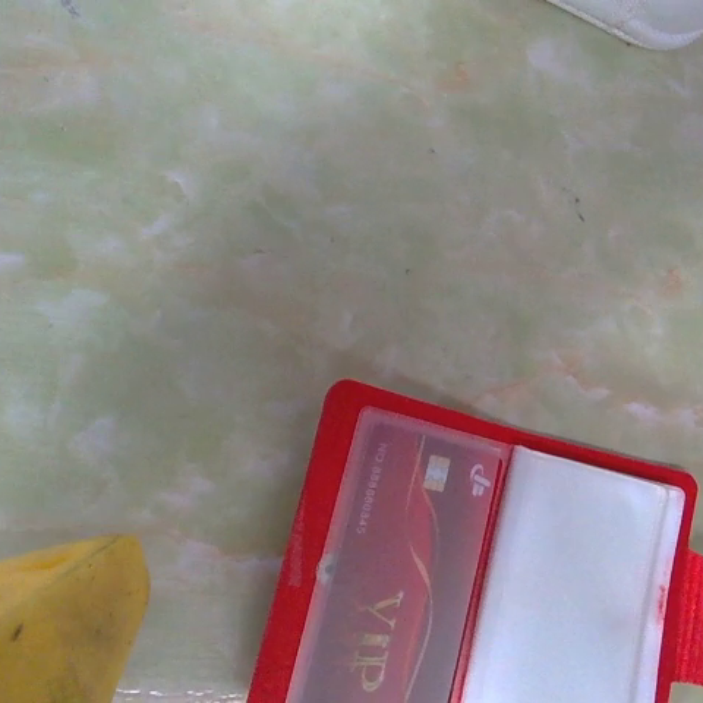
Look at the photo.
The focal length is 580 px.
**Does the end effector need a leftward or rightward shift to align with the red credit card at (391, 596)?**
left

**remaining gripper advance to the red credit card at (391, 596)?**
4.9 centimeters

